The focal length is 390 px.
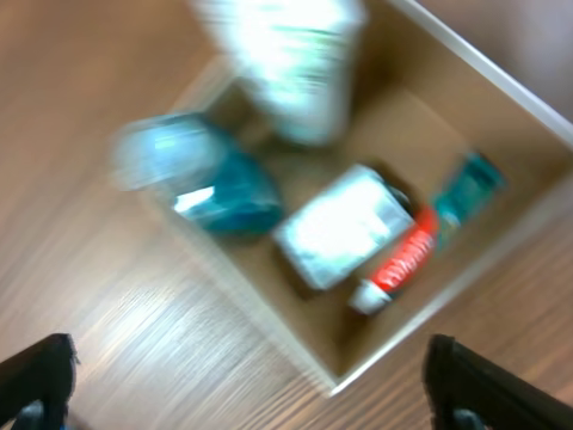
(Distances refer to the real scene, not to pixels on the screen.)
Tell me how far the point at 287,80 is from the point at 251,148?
0.533 ft

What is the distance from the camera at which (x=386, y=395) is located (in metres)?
0.31

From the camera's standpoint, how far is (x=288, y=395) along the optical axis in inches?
12.71

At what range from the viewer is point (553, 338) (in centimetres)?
29.1

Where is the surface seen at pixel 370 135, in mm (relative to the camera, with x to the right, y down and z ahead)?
(66, -63, 316)

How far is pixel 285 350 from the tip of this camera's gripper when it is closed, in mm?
243

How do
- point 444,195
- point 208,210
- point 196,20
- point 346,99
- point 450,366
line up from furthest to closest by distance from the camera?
point 196,20 > point 346,99 > point 444,195 > point 208,210 > point 450,366

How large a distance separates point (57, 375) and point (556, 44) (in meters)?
0.36

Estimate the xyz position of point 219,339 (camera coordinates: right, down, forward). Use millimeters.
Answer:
(-59, 109, 334)

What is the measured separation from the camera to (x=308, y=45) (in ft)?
0.52

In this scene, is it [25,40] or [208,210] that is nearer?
[208,210]

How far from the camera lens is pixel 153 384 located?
344mm

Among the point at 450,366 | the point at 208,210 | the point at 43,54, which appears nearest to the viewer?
the point at 450,366

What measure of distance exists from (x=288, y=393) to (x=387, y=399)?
7.9 cm

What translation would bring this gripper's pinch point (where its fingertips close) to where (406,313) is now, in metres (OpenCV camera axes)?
(0.079, 0.024, 0.139)

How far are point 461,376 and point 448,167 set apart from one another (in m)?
0.25

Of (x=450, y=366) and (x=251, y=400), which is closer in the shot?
(x=450, y=366)

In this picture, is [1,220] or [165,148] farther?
[1,220]

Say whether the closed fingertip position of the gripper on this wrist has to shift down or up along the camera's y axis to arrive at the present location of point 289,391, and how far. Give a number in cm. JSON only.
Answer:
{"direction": "down", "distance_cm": 11.3}

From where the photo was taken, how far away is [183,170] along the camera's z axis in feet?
0.58

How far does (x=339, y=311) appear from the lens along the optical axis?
0.32 metres

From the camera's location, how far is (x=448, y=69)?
236 millimetres

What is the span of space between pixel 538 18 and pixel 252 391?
364mm

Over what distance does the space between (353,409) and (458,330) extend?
10.3 cm

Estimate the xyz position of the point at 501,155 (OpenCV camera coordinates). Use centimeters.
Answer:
(14.6, -4.0, 27.7)

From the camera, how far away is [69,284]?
363 mm

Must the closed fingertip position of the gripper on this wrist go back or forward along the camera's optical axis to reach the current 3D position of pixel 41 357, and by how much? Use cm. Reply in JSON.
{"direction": "back", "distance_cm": 1.8}
